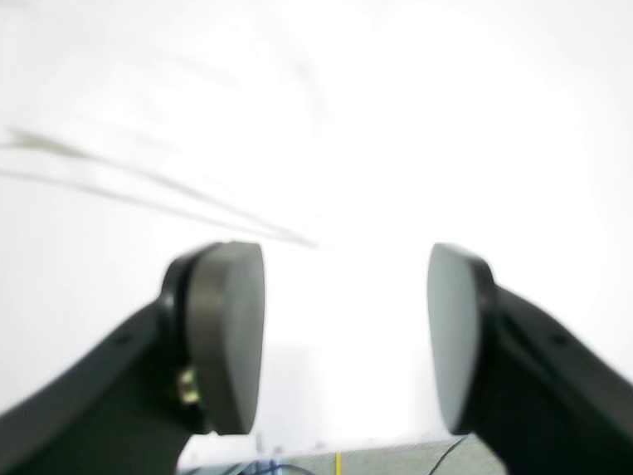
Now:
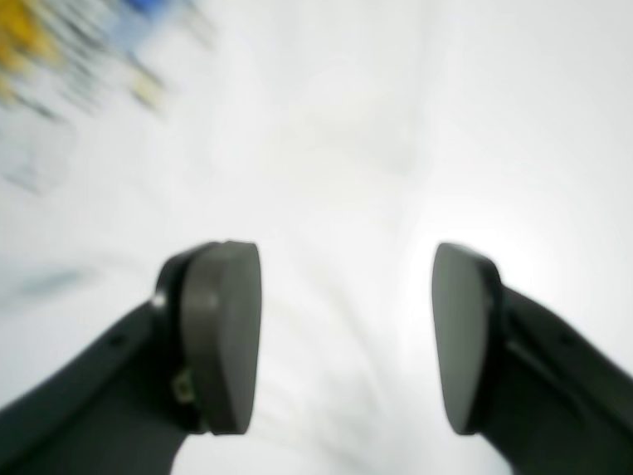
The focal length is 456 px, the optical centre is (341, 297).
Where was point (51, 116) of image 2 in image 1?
out of view
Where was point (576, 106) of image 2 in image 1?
out of view
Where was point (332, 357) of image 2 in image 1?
[258, 131]
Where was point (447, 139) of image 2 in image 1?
out of view
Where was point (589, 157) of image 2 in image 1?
out of view
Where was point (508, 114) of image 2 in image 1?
out of view
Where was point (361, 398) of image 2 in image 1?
[289, 176]
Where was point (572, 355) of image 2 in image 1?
on the gripper
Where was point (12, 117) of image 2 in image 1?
out of view
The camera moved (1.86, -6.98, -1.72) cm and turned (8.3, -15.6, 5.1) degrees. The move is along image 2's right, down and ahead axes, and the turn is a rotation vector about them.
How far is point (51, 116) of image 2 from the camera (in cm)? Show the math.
In image 1: out of view, so can't triangulate
Estimated depth ≈ 34.8 cm
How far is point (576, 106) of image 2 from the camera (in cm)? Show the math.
In image 1: out of view, so can't triangulate
Estimated depth ≈ 20.1 cm
